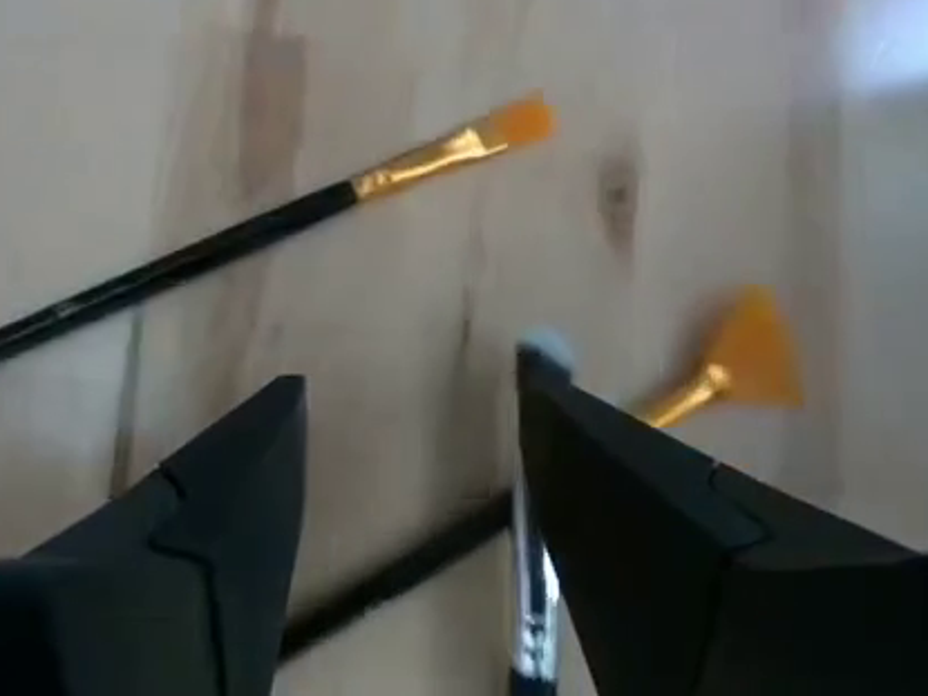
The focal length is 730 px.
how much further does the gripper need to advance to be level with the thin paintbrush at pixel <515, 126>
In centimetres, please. approx. 4 centimetres
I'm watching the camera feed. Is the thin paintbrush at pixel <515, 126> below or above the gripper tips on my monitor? above
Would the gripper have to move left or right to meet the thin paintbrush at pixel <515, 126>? right
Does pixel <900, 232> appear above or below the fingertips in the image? above
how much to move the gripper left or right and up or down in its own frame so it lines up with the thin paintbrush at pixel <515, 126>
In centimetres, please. 2 centimetres right, 4 centimetres up
